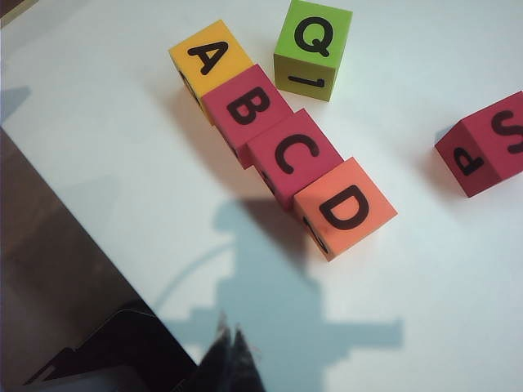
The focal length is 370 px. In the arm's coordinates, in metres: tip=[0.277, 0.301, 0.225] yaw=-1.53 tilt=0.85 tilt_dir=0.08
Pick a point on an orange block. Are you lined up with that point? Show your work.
Orange block: pixel (345, 205)
Where the gripper would land, going straight down: (269, 320)
Offset right in the image ≈ 0.052 m
Offset up in the image ≈ 0.075 m
Image right, in the arm's axes = (cos(yaw), sin(yaw)) = (cos(-1.53), sin(-1.53)) = (0.041, -0.999)
Image up, in the arm's axes = (-sin(yaw), cos(yaw)) = (0.999, 0.041)
Move = offset right · image right + offset up · image up = 0.052 · (0.041, -0.999) + 0.075 · (0.999, 0.041) = (0.077, -0.049) m
Goal = tip + move = (0.277, 0.301) + (0.077, -0.049) = (0.354, 0.252) m
Length of the move = √(0.077² + (-0.049)²) = 0.091 m
Lined up (within 0.02 m)? 0.091 ≥ 0.02, so no
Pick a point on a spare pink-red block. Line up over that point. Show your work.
Spare pink-red block: pixel (484, 143)
Where the gripper would land, going straight down: (269, 320)
Offset right in the image ≈ 0.147 m
Offset up in the image ≈ 0.118 m
Image right, in the arm's axes = (cos(yaw), sin(yaw)) = (cos(-1.53), sin(-1.53)) = (0.041, -0.999)
Image up, in the arm's axes = (-sin(yaw), cos(yaw)) = (0.999, 0.041)
Move = offset right · image right + offset up · image up = 0.147 · (0.041, -0.999) + 0.118 · (0.999, 0.041) = (0.124, -0.142) m
Goal = tip + move = (0.277, 0.301) + (0.124, -0.142) = (0.401, 0.159) m
Length of the move = √(0.124² + (-0.142)²) = 0.189 m
Lined up before the move (within 0.02 m)? 0.189 ≥ 0.02, so no
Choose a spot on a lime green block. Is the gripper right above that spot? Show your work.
Lime green block: pixel (314, 46)
Where the gripper would land, going straight down: (269, 320)
Offset right in the image ≈ 0.034 m
Offset up in the image ≈ 0.198 m
Image right, in the arm's axes = (cos(yaw), sin(yaw)) = (cos(-1.53), sin(-1.53)) = (0.041, -0.999)
Image up, in the arm's axes = (-sin(yaw), cos(yaw)) = (0.999, 0.041)
Move = offset right · image right + offset up · image up = 0.034 · (0.041, -0.999) + 0.198 · (0.999, 0.041) = (0.199, -0.026) m
Goal = tip + move = (0.277, 0.301) + (0.199, -0.026) = (0.476, 0.275) m
Length of the move = √(0.199² + (-0.026)²) = 0.201 m
Lined up (within 0.02 m)? 0.201 ≥ 0.02, so no
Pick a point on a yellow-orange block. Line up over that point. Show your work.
Yellow-orange block: pixel (210, 59)
Where the gripper would land, going straight down: (269, 320)
Offset right in the image ≈ -0.045 m
Offset up in the image ≈ 0.190 m
Image right, in the arm's axes = (cos(yaw), sin(yaw)) = (cos(-1.53), sin(-1.53)) = (0.041, -0.999)
Image up, in the arm's axes = (-sin(yaw), cos(yaw)) = (0.999, 0.041)
Move = offset right · image right + offset up · image up = -0.045 · (0.041, -0.999) + 0.190 · (0.999, 0.041) = (0.188, 0.053) m
Goal = tip + move = (0.277, 0.301) + (0.188, 0.053) = (0.465, 0.354) m
Length of the move = √(0.188² + 0.053²) = 0.195 m
Lined up before the move (within 0.02 m)? 0.195 ≥ 0.02, so no
